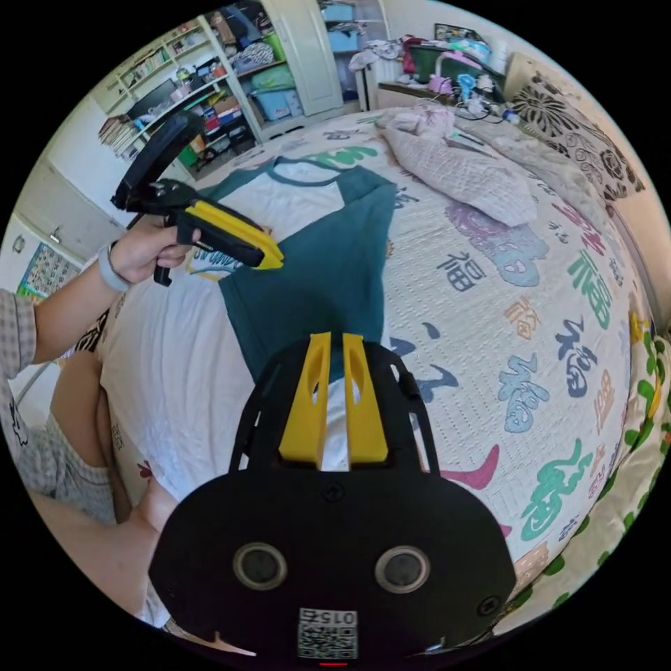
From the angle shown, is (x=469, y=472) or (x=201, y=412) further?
(x=201, y=412)

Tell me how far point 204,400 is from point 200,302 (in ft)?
0.405

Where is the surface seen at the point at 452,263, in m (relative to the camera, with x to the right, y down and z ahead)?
(0.125, -0.085, 0.182)

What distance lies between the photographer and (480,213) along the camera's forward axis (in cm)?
19.8

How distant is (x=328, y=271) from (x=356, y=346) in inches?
4.68

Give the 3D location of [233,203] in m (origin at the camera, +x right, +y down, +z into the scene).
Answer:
(-0.181, -0.240, 0.265)

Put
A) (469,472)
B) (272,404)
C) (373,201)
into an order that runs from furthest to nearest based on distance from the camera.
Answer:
(373,201) → (469,472) → (272,404)

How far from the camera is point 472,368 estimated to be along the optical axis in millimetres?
154

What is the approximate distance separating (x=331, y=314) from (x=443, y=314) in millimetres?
107

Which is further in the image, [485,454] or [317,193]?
[317,193]

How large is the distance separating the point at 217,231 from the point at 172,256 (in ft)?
0.256

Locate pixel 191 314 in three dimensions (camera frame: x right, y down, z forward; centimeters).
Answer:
(-19.1, -3.6, 21.4)

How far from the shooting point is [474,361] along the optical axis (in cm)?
15.5

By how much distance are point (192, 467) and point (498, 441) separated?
1.086ft

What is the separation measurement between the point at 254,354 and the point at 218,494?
0.514 feet

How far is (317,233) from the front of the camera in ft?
0.695

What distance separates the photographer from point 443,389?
153mm

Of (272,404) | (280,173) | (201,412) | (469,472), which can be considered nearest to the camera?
(272,404)

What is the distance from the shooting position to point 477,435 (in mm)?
138

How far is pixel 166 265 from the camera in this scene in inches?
6.54

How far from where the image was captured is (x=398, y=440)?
6.2 cm

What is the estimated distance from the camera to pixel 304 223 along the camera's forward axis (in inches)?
8.83

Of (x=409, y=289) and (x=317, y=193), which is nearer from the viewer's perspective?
(x=409, y=289)
